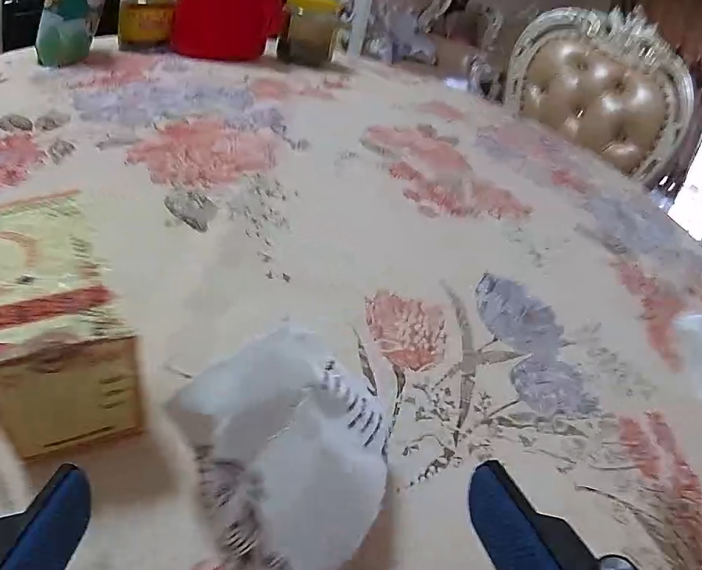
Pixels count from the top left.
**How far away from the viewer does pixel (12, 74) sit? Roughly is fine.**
It's 468 mm away.

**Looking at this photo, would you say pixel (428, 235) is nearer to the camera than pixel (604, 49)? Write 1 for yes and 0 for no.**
1

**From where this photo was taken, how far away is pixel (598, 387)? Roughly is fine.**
Looks like 240 mm.

